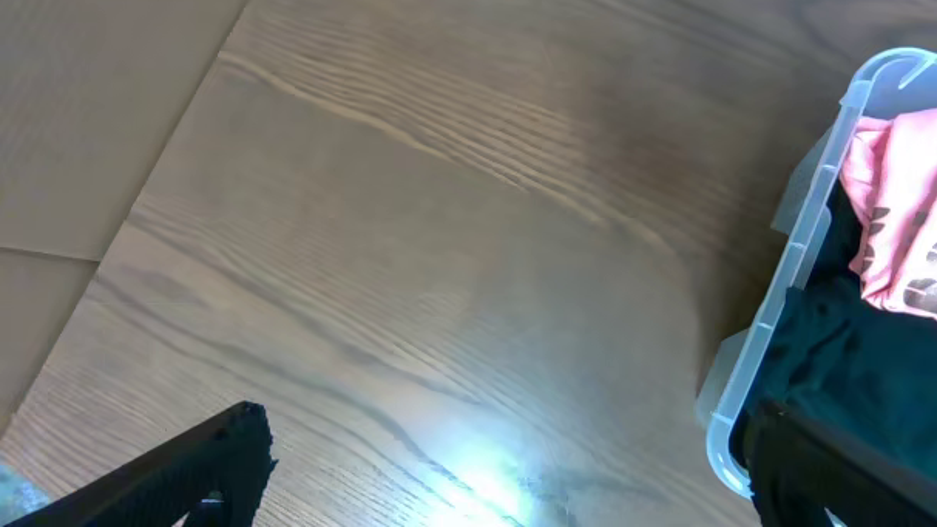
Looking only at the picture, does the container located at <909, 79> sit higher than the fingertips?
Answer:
Yes.
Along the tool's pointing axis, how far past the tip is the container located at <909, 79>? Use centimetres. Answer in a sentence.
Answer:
Looking down the gripper's axis, the fingertips are behind the container located at <909, 79> by 25.7 centimetres.
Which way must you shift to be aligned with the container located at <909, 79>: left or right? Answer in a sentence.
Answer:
The lateral correction needed for the container located at <909, 79> is to the right.
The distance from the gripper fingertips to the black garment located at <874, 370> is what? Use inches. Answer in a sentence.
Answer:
From the end effector fingertips to the black garment located at <874, 370> it is 11.0 inches.
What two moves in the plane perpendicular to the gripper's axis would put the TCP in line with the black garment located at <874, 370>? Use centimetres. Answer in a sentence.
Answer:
Move the gripper 21.0 centimetres to the right and 10.9 centimetres down.
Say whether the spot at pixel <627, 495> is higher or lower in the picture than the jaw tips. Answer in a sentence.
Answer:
The spot at pixel <627, 495> is lower in the picture.
